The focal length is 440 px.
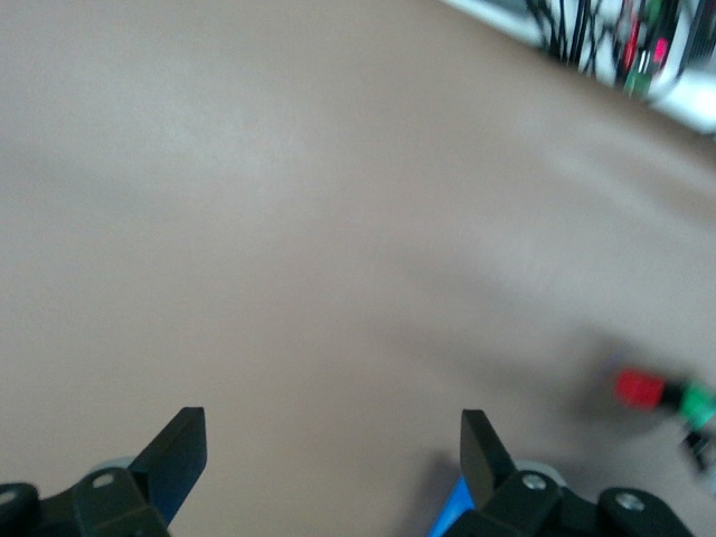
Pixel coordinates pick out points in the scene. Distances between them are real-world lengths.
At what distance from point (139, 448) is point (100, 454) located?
0.180 feet

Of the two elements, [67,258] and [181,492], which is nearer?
[181,492]

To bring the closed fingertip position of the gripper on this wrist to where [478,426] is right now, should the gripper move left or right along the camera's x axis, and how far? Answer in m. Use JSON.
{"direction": "right", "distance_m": 0.047}

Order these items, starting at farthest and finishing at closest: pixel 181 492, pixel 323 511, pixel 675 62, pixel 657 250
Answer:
pixel 323 511 > pixel 657 250 > pixel 675 62 > pixel 181 492

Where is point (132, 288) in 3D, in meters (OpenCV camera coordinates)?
(-0.292, 0.019, 0.549)

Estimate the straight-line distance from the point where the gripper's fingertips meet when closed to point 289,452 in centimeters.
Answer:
47.0

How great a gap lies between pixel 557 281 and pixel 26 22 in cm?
70.1

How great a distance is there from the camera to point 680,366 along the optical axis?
0.58 meters

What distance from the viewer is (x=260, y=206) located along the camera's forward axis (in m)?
0.53

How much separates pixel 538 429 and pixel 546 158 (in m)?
0.36

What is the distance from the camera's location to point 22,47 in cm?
49.2

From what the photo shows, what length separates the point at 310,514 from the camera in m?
0.60

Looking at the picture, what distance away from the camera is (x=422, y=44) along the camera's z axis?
502 millimetres

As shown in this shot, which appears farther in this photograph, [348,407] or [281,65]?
[348,407]

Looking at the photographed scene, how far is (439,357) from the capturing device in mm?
571

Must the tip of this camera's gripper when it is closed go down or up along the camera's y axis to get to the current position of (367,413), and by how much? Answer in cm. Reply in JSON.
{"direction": "down", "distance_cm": 12.5}

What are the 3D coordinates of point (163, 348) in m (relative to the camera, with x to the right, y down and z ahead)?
(-0.258, 0.098, 0.563)

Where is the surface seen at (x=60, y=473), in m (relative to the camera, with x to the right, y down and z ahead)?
(-0.410, 0.273, 0.586)

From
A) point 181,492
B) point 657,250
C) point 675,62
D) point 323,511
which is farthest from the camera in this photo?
point 323,511

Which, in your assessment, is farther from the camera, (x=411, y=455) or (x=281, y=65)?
(x=411, y=455)

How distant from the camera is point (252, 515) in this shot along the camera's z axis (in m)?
0.60

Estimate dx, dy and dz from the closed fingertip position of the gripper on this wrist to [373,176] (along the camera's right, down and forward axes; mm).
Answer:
(24, -180, 364)

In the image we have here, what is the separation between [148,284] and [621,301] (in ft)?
2.02

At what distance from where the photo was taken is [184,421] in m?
0.14

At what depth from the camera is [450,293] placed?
55.9 cm

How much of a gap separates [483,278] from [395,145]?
201 mm

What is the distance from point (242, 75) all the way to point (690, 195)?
0.58 metres
